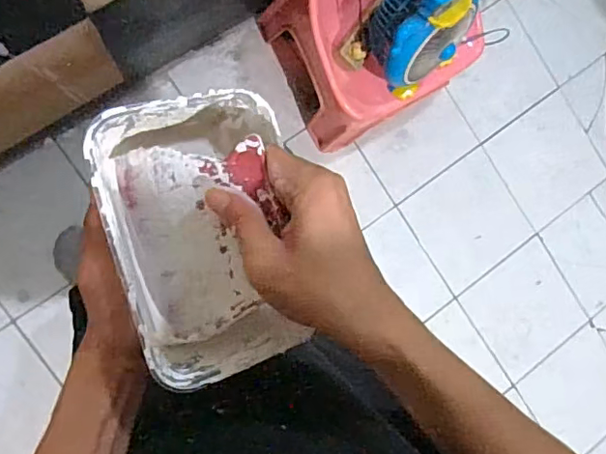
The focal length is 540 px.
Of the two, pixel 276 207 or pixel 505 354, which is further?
pixel 505 354

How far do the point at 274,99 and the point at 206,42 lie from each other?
212mm

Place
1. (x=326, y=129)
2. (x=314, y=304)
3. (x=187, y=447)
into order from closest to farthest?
(x=314, y=304), (x=187, y=447), (x=326, y=129)

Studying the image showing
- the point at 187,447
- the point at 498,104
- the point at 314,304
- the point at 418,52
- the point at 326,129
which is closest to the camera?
the point at 314,304

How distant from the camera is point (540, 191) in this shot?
1.416m

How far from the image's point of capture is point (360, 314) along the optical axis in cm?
29.4

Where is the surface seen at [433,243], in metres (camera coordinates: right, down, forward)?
(0.336, 0.042, 1.388)

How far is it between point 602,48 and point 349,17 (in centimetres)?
77.4

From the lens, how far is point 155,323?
357 mm

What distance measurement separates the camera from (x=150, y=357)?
0.322 meters

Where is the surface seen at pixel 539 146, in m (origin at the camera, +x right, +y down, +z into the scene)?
(0.632, -0.215, 1.410)

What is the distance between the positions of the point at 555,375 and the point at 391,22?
1052 millimetres

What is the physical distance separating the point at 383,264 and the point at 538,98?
0.606 m

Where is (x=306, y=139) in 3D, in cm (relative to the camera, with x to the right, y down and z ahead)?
(1.1, -21.9, 133.9)

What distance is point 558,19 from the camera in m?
1.375

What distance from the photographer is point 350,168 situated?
134.3 centimetres

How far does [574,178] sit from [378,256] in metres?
0.577

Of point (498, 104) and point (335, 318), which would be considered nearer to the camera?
point (335, 318)

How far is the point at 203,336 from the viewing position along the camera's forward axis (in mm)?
352

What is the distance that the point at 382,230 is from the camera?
4.508 ft

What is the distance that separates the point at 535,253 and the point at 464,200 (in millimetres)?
245

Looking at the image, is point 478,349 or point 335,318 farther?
point 478,349

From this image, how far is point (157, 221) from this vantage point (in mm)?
342
